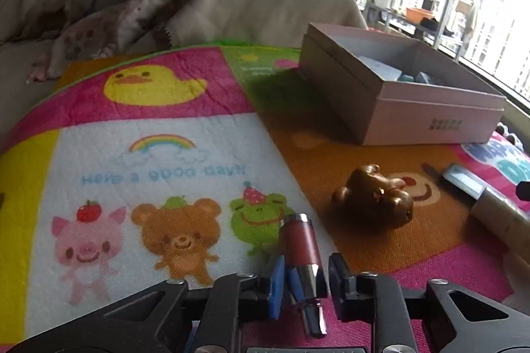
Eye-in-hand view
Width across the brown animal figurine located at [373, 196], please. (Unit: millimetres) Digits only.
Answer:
31
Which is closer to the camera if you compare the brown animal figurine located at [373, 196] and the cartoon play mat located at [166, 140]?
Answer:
brown animal figurine
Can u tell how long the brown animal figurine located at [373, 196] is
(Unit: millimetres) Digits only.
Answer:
50
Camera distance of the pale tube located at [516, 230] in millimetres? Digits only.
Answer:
214
